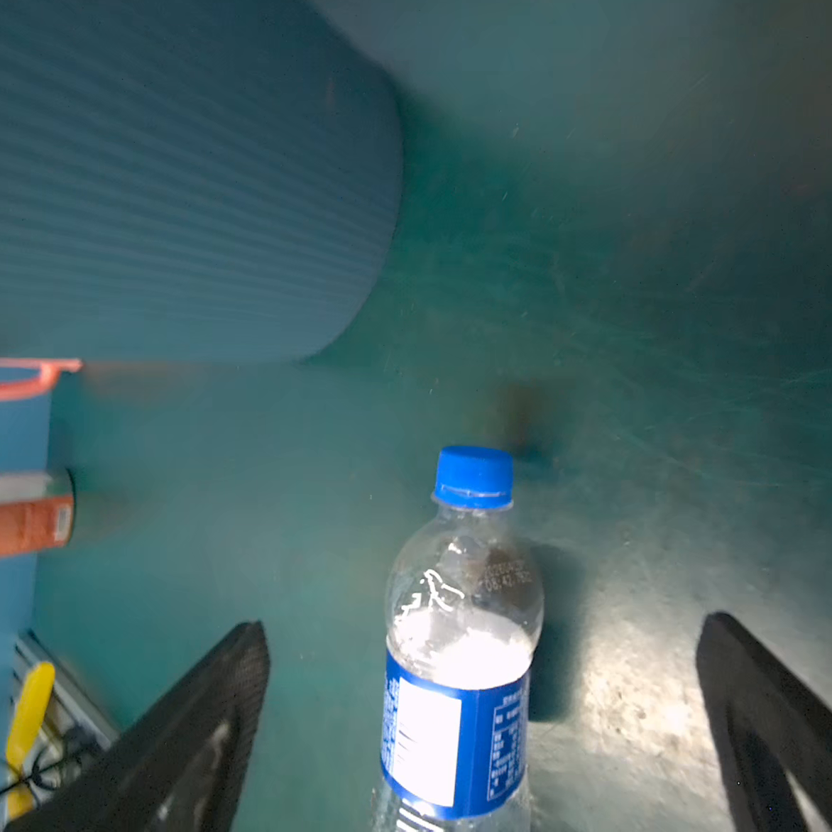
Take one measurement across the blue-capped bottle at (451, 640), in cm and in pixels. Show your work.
Physical size ≈ 5.5 cm
Edges: (386, 637), (535, 646)
Apparent size = √((535 - 386)² + (646 - 637)²) = 149 px
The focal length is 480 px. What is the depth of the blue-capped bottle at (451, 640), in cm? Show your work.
Depth = focal length · physical size / apparent size = 480 · 5.5 / 149 = 17.7 cm
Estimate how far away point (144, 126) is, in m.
0.16
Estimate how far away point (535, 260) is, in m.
0.22
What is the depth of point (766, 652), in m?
0.08
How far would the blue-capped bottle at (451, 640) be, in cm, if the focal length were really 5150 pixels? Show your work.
Depth = focal length · physical size / apparent size = 5150 · 5.5 / 149 = 190.1 cm
